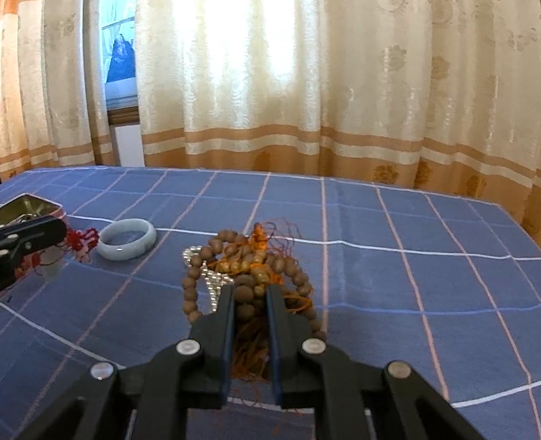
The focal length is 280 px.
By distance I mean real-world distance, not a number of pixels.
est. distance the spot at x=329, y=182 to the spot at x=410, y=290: 0.252 m
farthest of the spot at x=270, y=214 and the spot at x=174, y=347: the spot at x=270, y=214
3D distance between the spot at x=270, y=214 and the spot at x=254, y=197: 0.053 m
